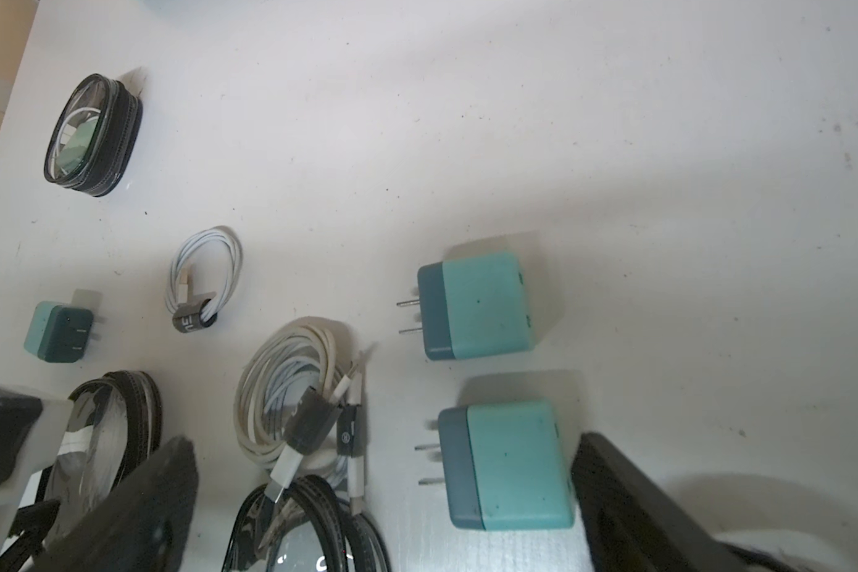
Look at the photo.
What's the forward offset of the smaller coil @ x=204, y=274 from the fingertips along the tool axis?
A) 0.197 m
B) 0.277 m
A) 0.197 m
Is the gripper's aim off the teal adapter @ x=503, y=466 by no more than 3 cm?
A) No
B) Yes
A) No
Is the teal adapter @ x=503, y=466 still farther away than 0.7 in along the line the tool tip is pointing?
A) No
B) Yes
B) Yes
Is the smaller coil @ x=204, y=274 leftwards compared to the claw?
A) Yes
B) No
A) Yes
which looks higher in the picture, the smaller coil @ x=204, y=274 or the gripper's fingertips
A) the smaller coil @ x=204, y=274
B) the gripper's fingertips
A) the smaller coil @ x=204, y=274
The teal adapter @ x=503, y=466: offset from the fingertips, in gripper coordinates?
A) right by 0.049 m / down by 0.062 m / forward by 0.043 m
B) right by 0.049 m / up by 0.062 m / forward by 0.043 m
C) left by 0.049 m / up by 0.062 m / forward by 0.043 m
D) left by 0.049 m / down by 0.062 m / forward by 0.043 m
A) right by 0.049 m / down by 0.062 m / forward by 0.043 m
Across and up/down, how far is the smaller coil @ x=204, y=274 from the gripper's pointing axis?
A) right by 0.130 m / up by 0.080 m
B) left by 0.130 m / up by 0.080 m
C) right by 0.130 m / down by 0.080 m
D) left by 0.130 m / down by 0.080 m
D) left by 0.130 m / down by 0.080 m
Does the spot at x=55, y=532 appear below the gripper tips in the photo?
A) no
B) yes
B) yes
